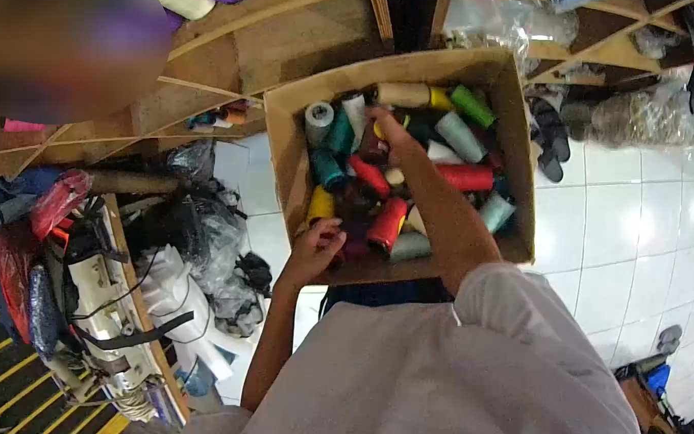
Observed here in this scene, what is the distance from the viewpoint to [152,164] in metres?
1.15

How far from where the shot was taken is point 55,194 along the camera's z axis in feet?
2.11

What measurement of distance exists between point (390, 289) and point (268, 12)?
48.0 centimetres

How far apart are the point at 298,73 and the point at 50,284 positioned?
92.5 cm

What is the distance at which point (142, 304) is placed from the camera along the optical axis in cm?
82.9

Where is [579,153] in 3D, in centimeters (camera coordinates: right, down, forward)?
(103.7, -29.4, 110.3)

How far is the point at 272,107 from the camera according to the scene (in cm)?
52.1

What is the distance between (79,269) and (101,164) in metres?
0.51

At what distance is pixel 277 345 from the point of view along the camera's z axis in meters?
0.42

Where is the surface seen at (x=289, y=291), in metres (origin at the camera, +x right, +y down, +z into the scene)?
(-0.084, 0.110, 0.451)

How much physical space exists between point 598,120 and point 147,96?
55.98 inches

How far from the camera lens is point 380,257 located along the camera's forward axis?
1.904 feet

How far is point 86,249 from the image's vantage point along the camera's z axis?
2.275ft

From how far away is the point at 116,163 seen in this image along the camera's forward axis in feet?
3.31

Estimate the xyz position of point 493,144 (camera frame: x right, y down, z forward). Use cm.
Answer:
(28.6, -14.4, 55.7)

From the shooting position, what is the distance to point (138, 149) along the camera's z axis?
104.6 cm

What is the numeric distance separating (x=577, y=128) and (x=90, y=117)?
1.67 metres

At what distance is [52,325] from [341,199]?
3.133ft
